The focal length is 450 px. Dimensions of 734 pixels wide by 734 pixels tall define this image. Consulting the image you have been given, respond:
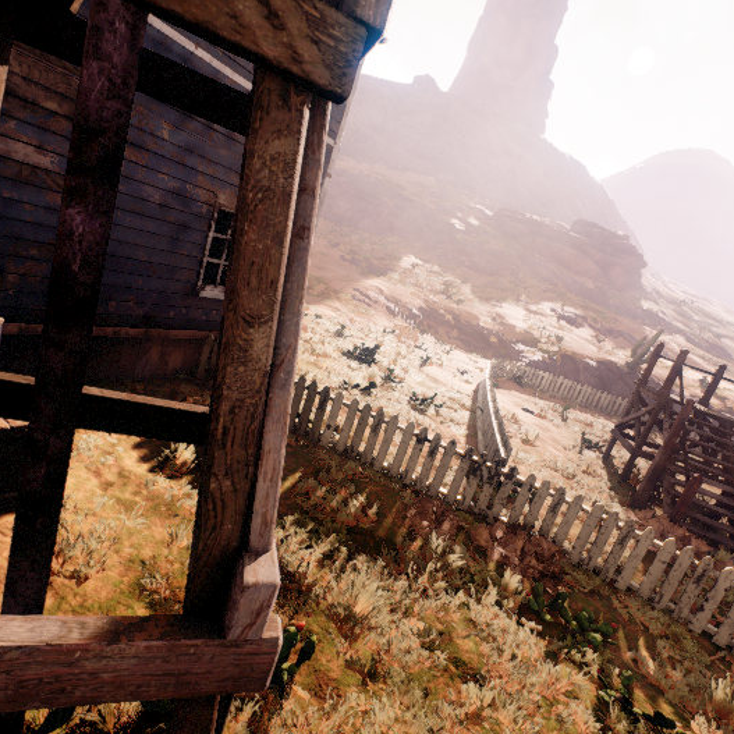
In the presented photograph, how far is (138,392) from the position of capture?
751cm

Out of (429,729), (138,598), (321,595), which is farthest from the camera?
(321,595)

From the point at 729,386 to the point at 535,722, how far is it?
32.2 metres

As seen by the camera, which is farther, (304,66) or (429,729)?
(429,729)

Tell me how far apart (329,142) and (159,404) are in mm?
8089

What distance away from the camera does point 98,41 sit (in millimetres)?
1219

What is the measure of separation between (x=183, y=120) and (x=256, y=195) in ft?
22.4

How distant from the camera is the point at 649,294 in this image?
1999 inches

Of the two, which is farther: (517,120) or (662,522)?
(517,120)

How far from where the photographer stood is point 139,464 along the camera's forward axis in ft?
19.4

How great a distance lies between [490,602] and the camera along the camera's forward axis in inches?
198

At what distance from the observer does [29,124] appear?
5323mm

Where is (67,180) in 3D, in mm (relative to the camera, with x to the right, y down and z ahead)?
(-822, -514, 1309)

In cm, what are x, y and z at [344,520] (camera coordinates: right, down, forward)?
(-28, 204, 589)

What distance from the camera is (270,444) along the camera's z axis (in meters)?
1.17

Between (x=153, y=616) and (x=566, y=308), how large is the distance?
1395 inches

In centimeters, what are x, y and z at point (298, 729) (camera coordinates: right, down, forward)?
(-48, 261, 319)

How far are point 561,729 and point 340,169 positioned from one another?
53383 millimetres

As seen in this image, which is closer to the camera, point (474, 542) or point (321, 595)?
point (321, 595)

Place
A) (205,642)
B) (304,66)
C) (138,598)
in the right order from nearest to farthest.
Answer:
(304,66), (205,642), (138,598)

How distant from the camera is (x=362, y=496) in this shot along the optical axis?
21.8ft

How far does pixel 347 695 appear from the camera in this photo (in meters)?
3.41

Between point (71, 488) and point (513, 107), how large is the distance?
88.4m
